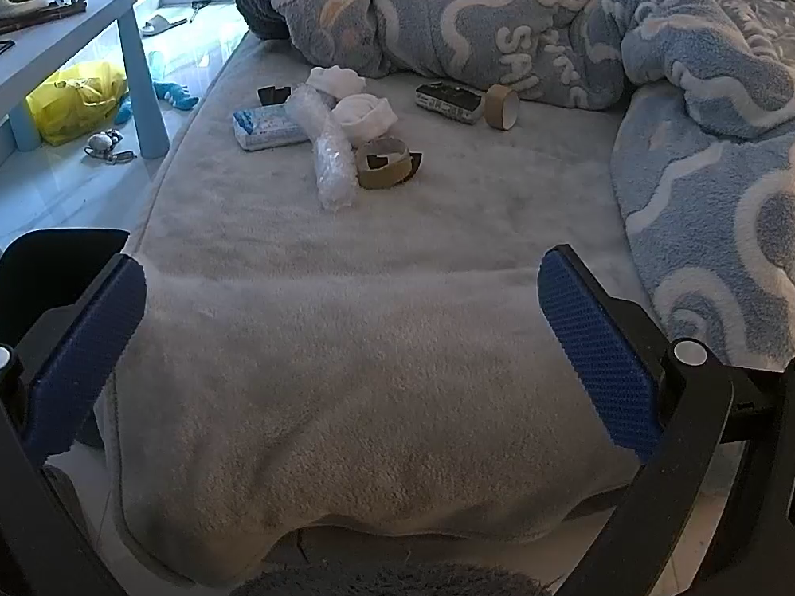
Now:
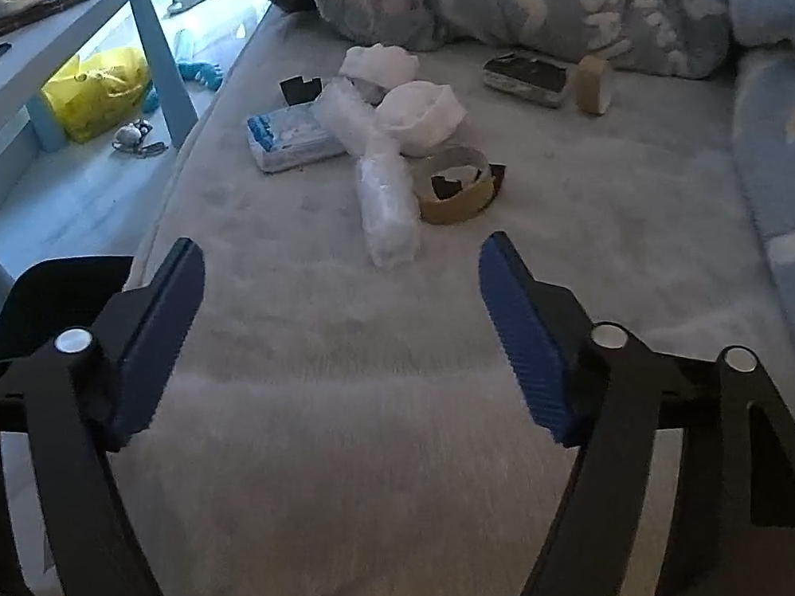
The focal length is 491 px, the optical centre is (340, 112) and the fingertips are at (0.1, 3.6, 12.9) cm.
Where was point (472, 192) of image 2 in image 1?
[395, 166]
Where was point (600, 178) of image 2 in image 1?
[496, 171]
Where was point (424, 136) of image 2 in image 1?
[364, 131]
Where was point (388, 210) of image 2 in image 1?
[336, 169]
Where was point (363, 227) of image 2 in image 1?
[317, 185]
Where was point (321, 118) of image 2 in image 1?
[290, 112]
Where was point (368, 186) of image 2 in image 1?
[322, 156]
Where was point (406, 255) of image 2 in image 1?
[346, 202]
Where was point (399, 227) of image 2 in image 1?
[343, 182]
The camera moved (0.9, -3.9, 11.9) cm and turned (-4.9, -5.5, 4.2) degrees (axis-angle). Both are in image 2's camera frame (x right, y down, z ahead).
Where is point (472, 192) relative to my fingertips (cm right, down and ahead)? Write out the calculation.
In image 1: (395, 166)
Lens distortion: small
With the camera's turn undone = (395, 166) rotated by (4.9, 5.5, -4.2) degrees = (445, 118)
Shift in y = 118 − 192 = -74 px
Pixels from centre = 118 − 112 = 6 px
Depth = (focal length × move down − pixels from centre × move ahead) / shift = (491 × (-3.9) − 6 × 11.9) / (-74) = (-1914.9 − 71.4) / (-74) = -1986.3 / (-74) = 26.8 cm
Right of the camera ≈ 7.5 cm
Down from the camera ≈ 4.5 cm
From the fingertips = (right, down, depth) − fingertips = (7.5, 4.5, 26.8) − (0.1, 3.6, 12.9) = (7.4, 0.9, 13.9) cm
Between the fingers? no
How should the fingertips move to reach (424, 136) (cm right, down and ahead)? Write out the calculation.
In image 1: (364, 131)
Lens distortion: small
With the camera's turn undone = (364, 131) rotated by (4.9, 5.5, -4.2) degrees = (411, 85)
Shift in y = 85 − 136 = -51 px
Pixels from centre = 85 − 112 = -27 px
Depth = (focal length × move down − pixels from centre × move ahead) / shift = (491 × (-3.9) − (-27) × 11.9) / (-51) = (-1914.9 − (-321.3)) / (-51) = -1593.6 / (-51) = 31.2 cm
Right of the camera = (x − centre x) × depth / focal length = (424 − 340) × 31.2 / 491 = 5.3 cm
Down from the camera = (y − centre y) × depth / focal length = (136 − 112) × 31.2 / 491 = 1.5 cm
From the fingertips = (right, down, depth) − fingertips = (5.3, 1.5, 31.2) − (0.1, 3.6, 12.9) = (5.2, -2.1, 18.3) cm
Between the fingers? no
